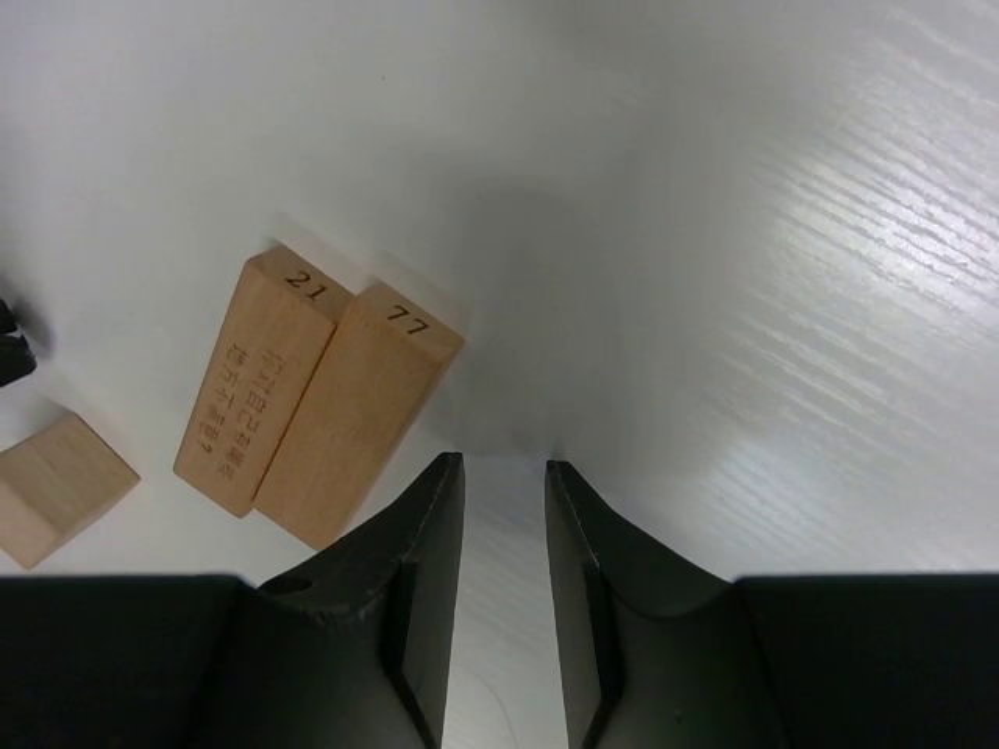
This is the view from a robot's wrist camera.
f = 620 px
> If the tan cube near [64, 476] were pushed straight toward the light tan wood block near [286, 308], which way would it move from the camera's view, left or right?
right
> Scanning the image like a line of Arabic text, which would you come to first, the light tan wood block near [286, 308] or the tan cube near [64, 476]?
the light tan wood block
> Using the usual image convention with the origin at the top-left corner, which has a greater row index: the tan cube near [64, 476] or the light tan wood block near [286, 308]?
the tan cube
